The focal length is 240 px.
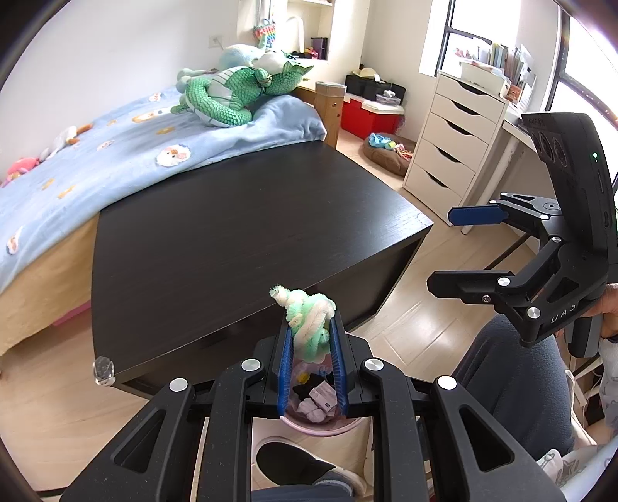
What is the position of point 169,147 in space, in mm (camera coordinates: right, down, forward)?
(-339, -273, 445)

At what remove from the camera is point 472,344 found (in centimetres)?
25.6

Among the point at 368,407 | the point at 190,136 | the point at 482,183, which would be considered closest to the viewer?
the point at 368,407

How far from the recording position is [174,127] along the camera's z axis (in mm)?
609

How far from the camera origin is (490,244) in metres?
1.009

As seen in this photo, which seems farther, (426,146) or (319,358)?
(426,146)

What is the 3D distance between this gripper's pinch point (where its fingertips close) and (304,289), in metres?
0.164

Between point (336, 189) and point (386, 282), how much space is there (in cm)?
25.3

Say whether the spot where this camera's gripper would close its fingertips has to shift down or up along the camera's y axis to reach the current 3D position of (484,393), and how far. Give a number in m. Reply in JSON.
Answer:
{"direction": "down", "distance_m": 0.107}

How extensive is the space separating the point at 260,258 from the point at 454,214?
244 millimetres

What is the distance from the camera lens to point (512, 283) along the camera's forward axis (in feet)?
0.289

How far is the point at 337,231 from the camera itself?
36.6 centimetres

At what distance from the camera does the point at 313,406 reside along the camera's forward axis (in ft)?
1.573

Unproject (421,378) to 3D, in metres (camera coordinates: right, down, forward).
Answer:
(0.322, 0.341, 0.583)

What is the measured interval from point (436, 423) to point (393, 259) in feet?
1.377

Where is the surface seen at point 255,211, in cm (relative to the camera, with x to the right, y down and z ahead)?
(-9.3, -8.3, 38.0)

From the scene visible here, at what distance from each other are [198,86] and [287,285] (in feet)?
1.904

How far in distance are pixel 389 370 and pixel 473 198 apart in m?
1.162

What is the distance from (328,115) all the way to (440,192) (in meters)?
0.739

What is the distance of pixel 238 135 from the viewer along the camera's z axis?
0.485 m

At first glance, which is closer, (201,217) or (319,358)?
(319,358)

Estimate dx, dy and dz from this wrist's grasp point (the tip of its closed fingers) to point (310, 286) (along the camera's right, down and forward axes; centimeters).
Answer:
(-0.2, -0.4, 16.7)

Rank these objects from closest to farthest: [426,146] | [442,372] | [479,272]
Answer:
[479,272]
[442,372]
[426,146]

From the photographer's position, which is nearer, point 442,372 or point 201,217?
point 201,217

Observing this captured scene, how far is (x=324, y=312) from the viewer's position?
0.108m

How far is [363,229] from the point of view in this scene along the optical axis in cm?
37.4

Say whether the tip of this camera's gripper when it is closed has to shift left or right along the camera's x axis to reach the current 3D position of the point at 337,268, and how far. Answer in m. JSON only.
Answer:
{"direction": "right", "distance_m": 0.034}
